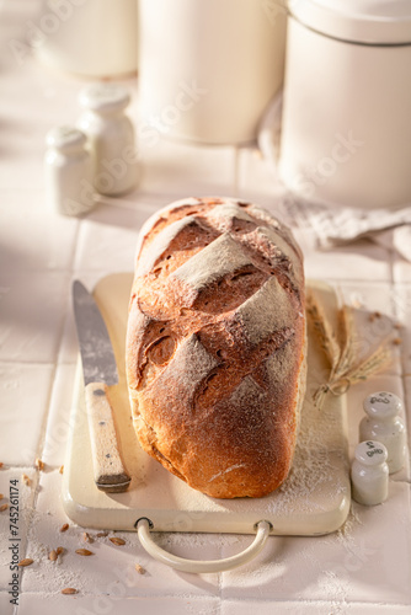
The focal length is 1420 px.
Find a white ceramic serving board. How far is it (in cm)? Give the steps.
Position in the image: (186, 504)
Endpoints: (70, 440), (348, 477)
Apparent span = sqrt((348 - 70)**2 + (477 - 440)**2) = 280 px
Physical span ~ 20.1 cm
Depth = focal length * physical span / apparent span = 1420 * 20.1 / 280 = 101.9 cm
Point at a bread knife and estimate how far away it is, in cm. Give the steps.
Position in the image: (97, 390)
Endpoints: (80, 282), (112, 491)
Apparent span = sqrt((112 - 80)**2 + (491 - 282)**2) = 211 px
Physical span ~ 16.2 cm
Depth = focal length * physical span / apparent span = 1420 * 16.2 / 211 = 109.0 cm
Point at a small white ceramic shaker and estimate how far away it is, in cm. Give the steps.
Position in the image: (110, 137)
Endpoints: (100, 84), (119, 193)
Apparent span = sqrt((119 - 100)**2 + (193 - 84)**2) = 111 px
Physical span ~ 10.6 cm
Depth = focal length * physical span / apparent span = 1420 * 10.6 / 111 = 135.6 cm
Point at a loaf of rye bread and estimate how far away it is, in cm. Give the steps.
Position in the image: (218, 346)
Endpoints: (211, 198), (225, 496)
Apparent span = sqrt((225 - 211)**2 + (496 - 198)**2) = 298 px
Physical span ~ 21.4 cm
Depth = focal length * physical span / apparent span = 1420 * 21.4 / 298 = 102.0 cm
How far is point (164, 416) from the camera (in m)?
1.001
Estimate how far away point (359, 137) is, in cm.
130.8
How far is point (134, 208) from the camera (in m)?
1.378
